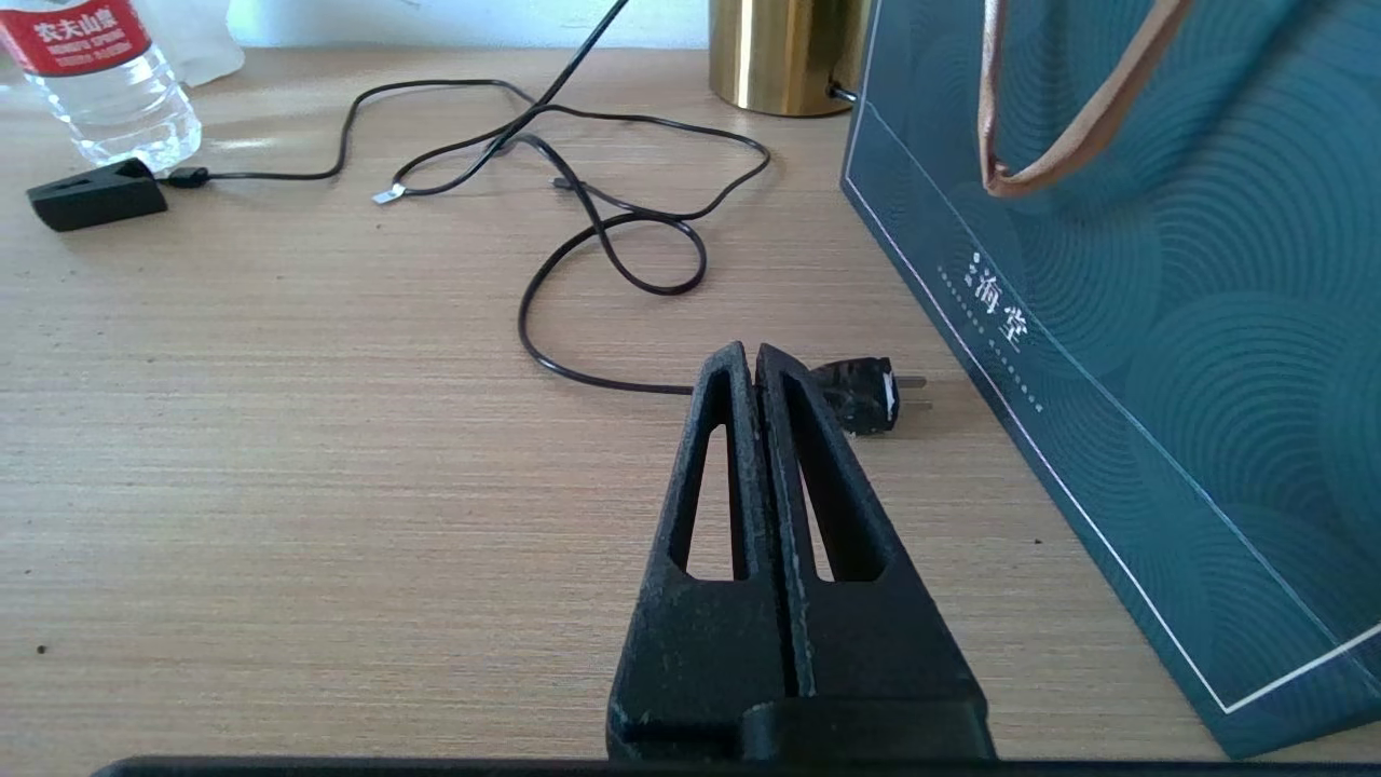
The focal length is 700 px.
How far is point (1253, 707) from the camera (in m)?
0.195
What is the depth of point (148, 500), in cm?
26.9
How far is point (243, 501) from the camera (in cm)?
26.9
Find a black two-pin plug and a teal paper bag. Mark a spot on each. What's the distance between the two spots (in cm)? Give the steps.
Black two-pin plug: at (863, 393), depth ~ 28.2 cm
Teal paper bag: at (1144, 324), depth ~ 20.9 cm
Offset across the image ~ 7.1 cm
Depth offset = 28.2 - 20.9 = 7.3 cm
Total distance = sqrt(offset across the image**2 + depth offset**2) = sqrt(7.1**2 + 7.3**2) = 10.2 cm
